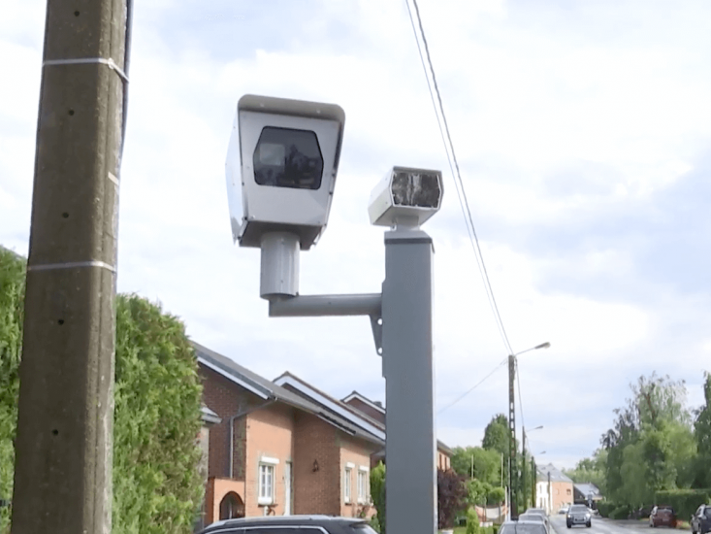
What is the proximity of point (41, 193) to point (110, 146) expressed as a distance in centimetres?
33

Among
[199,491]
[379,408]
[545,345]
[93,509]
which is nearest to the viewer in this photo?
[93,509]

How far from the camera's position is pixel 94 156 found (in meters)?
3.71

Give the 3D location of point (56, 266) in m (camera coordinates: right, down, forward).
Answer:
(-1.11, 0.00, 3.57)

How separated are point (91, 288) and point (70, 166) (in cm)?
50

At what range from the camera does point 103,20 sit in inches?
155

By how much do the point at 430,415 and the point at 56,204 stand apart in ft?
5.35

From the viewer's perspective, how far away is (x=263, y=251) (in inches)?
148

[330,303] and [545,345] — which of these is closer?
[330,303]

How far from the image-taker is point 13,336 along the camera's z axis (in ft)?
22.5

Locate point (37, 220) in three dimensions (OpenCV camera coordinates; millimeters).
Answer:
(-1213, -176, 3658)

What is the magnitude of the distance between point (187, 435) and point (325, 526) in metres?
1.77

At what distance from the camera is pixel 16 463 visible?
3.43 m

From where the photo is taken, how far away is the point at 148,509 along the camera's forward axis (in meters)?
9.06

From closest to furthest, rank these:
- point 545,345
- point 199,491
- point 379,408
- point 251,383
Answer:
point 199,491, point 251,383, point 545,345, point 379,408

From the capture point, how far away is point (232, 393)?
25.7 m

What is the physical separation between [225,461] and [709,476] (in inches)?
2133

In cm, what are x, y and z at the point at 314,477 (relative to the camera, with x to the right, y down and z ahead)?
(-130, 671, 3058)

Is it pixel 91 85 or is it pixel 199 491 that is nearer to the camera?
pixel 91 85

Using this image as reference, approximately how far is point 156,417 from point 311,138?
617 cm

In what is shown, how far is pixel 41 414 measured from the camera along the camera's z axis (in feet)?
11.2

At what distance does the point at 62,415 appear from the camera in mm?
3415
